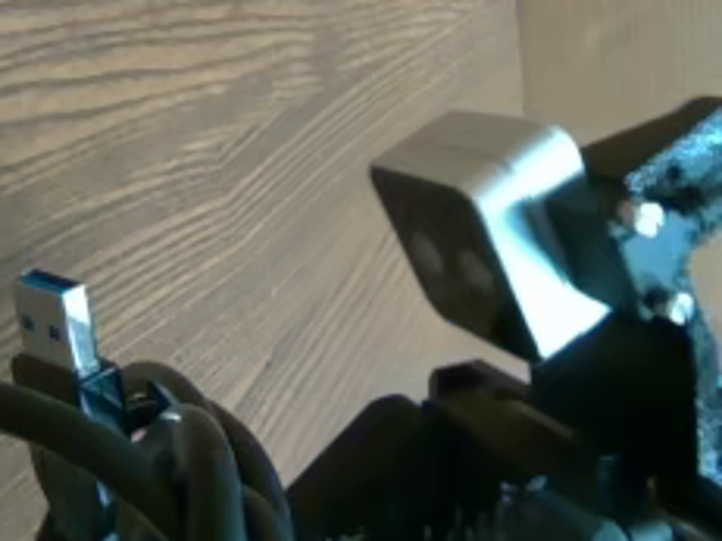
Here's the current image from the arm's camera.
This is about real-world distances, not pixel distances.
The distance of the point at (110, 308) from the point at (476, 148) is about 15.8 centimetres.
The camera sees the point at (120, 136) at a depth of 31.2 centimetres.
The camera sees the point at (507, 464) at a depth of 19.8 centimetres.
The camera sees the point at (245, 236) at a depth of 39.5 centimetres.
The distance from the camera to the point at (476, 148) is 18.4 centimetres.
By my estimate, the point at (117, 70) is 31.0 centimetres from the camera.
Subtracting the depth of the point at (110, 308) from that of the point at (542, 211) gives -12.7 centimetres.
